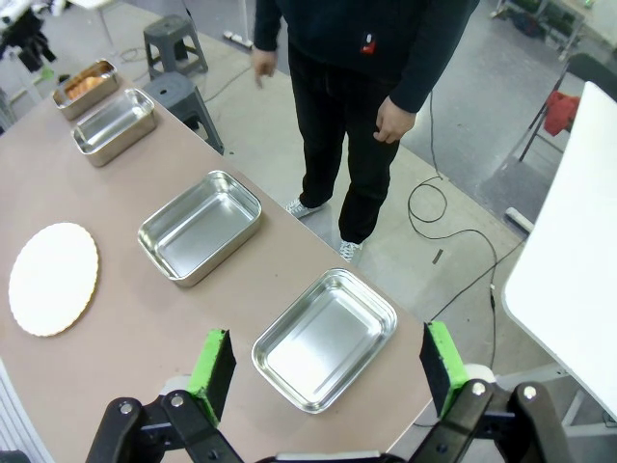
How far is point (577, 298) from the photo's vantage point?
0.538 meters

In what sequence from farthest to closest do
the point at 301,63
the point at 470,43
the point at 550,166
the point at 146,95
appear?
1. the point at 470,43
2. the point at 550,166
3. the point at 301,63
4. the point at 146,95

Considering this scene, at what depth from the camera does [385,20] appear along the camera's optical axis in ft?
1.749

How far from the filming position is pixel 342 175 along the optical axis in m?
1.766

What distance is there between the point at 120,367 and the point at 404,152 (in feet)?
5.745

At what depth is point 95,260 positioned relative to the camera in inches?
20.58

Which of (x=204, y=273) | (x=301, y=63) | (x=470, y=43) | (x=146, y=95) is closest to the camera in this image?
(x=204, y=273)

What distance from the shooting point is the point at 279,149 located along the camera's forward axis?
1849 millimetres

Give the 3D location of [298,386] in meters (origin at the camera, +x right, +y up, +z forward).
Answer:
(-0.015, -0.207, 0.459)

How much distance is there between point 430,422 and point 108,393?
4.110ft

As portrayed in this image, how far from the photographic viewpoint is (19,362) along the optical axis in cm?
43.7

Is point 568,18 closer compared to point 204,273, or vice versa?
point 204,273

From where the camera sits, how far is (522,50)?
103.00 inches

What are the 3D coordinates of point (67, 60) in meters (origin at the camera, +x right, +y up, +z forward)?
(-2.221, 1.633, 2.333)

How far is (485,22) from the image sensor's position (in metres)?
2.828

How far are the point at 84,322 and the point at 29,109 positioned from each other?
2807 millimetres

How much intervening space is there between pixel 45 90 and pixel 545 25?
5.243 metres

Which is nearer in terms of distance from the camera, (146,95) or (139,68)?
(146,95)

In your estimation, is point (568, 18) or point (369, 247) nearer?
point (369, 247)

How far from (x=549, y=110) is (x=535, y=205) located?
56.7cm

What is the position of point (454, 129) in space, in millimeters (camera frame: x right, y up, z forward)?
(902, 675, 1963)

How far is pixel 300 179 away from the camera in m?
1.751

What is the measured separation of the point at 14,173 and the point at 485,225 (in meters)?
1.930
